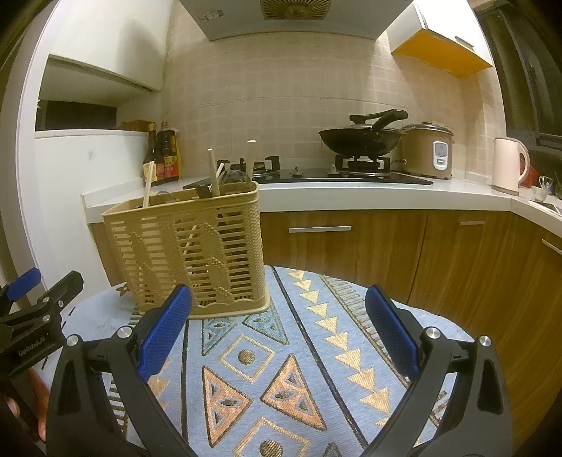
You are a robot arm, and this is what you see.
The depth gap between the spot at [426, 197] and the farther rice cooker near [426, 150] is 28.0 centimetres.
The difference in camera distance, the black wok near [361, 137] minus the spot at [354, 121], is -9.6 centimetres.
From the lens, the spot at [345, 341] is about 19.8 centimetres away.
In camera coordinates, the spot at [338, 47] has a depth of 78.0 centimetres.
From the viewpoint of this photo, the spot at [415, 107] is 86.3 centimetres away.
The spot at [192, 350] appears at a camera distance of 19.1 centimetres.
